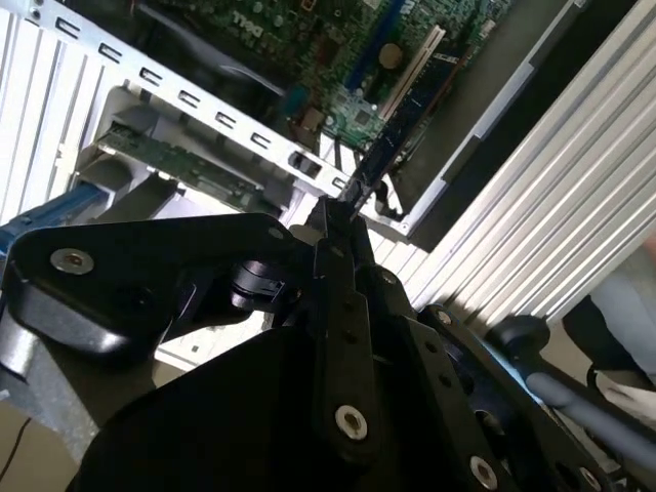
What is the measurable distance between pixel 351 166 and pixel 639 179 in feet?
1.054

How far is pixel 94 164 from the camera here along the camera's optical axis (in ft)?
1.296

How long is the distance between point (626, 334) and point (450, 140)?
0.707m

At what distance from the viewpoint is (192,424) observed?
0.198 ft

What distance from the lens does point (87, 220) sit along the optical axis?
384 millimetres

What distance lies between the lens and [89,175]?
379 millimetres

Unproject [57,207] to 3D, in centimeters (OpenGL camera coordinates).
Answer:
(-22.5, 3.2, -33.6)

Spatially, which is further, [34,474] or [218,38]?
[34,474]

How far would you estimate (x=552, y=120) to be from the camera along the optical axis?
38.9cm

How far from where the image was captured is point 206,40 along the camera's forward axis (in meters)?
0.224

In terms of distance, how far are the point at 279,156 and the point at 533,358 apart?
0.410 metres

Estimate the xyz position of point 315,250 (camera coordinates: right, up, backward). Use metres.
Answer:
(-0.003, -0.002, -0.117)

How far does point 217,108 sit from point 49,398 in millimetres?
187

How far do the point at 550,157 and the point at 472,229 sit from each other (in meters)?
0.105

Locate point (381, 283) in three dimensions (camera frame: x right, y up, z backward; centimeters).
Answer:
(1.6, -1.1, -11.8)

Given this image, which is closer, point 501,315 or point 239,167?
point 239,167

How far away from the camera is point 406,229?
0.264 metres

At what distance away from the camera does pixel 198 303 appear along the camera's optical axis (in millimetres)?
93

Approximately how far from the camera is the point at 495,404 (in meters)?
0.093

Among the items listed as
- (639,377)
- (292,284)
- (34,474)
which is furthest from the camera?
(34,474)

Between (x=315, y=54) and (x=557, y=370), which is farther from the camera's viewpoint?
(x=557, y=370)

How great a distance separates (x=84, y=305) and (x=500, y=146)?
230 mm

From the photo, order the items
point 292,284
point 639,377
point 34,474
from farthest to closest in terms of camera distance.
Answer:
point 34,474, point 639,377, point 292,284
